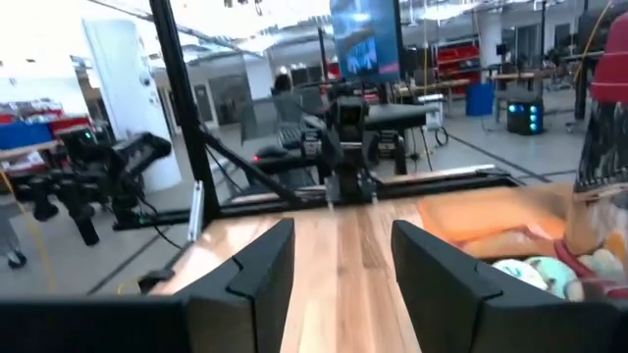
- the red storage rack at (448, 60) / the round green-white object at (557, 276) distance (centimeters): 618.0
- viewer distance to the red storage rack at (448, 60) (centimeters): 567.2
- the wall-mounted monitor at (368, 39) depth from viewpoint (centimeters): 119.7
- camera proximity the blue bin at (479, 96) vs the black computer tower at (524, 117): black computer tower
